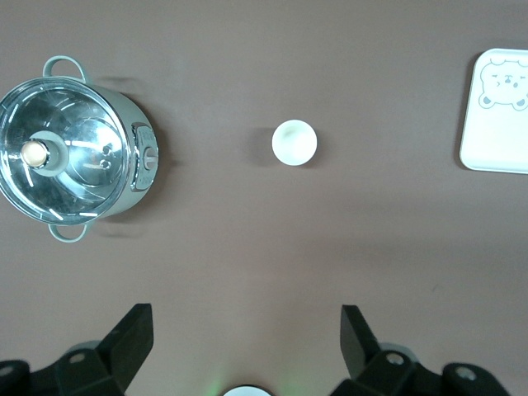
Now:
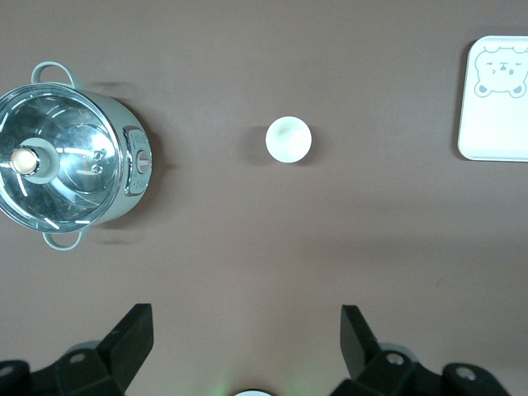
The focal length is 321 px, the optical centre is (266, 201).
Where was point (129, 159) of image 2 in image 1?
[137, 155]
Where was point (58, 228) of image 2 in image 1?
[63, 220]
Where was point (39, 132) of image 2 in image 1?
[47, 124]
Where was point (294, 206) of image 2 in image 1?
[296, 208]
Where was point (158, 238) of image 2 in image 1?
[161, 234]
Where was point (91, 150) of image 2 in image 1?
[99, 144]
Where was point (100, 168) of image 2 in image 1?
[108, 163]
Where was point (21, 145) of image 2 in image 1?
[32, 138]
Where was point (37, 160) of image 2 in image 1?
[47, 153]
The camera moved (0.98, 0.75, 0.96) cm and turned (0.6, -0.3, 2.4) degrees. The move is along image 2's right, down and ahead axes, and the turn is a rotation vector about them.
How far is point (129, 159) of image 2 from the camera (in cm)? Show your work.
Match in image 1: (137, 155)
Lens distortion: small
With the camera's turn undone = (137, 155) rotated by (-0.6, 0.3, -2.4) degrees = (137, 164)
Disparity in x = 137 - 129 = 8 px, too small to triangulate
Depth ≈ 52.4 cm
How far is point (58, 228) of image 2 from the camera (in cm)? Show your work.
Match in image 1: (63, 220)
Lens distortion: small
With the camera's turn undone = (63, 220) rotated by (-0.6, 0.3, -2.4) degrees = (66, 232)
Disparity in x = 66 - 58 = 8 px, too small to triangulate
Depth ≈ 53.5 cm
